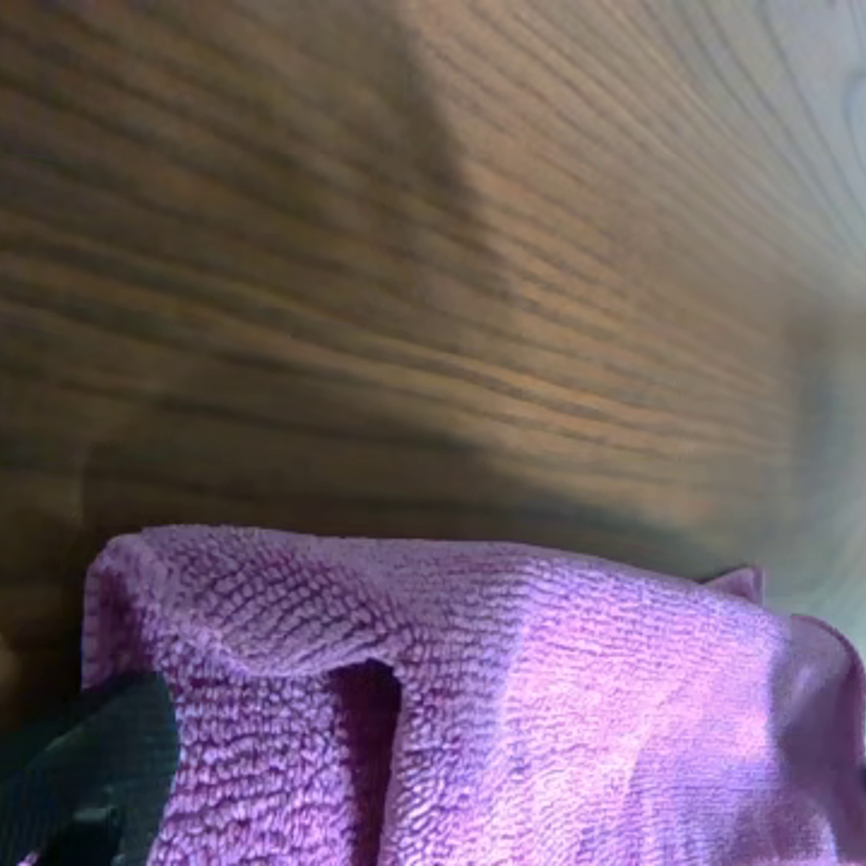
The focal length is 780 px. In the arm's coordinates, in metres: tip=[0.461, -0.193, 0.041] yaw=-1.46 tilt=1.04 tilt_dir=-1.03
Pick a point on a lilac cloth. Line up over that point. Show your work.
Lilac cloth: pixel (460, 701)
Going straight down, the gripper lands at: (390, 671)
Error right in the picture ~ 0.014 m
Error up in the picture ~ -0.009 m
Picture right, in the arm's axes = (cos(yaw), sin(yaw)) = (cos(-1.46), sin(-1.46)) = (0.111, -0.994)
Picture up, in the arm's axes = (-sin(yaw), cos(yaw)) = (0.994, 0.111)
Move = error right * picture right + error up * picture up = 0.014 * (0.111, -0.994) + (-0.009) * (0.994, 0.111) = (-0.007, -0.015) m
Target = tip + move = (0.461, -0.193) + (-0.007, -0.015) = (0.454, -0.208) m
Length of the move = sqrt((-0.007)**2 + (-0.015)**2) = 0.017 m
Lined up before the move (within 0.02 m)? 0.017 < 0.02, so yes
